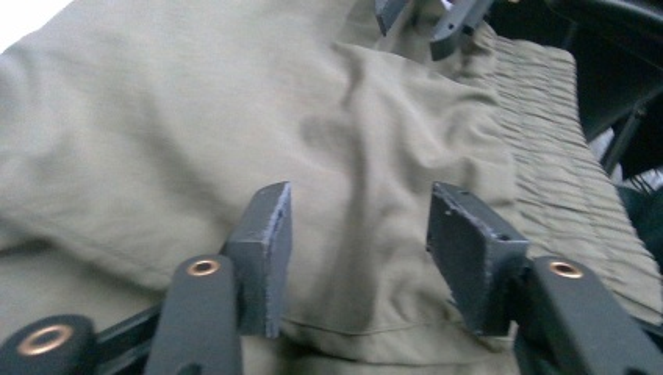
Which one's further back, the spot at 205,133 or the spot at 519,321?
Looks like the spot at 205,133.

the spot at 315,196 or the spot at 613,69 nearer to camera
It looks like the spot at 315,196 is nearer.

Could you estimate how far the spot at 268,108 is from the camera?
17.9 centimeters.

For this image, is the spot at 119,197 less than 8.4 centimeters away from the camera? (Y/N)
N.

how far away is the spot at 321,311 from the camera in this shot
That's 12.5 centimeters.

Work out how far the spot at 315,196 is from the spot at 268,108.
Around 5.7 centimeters.

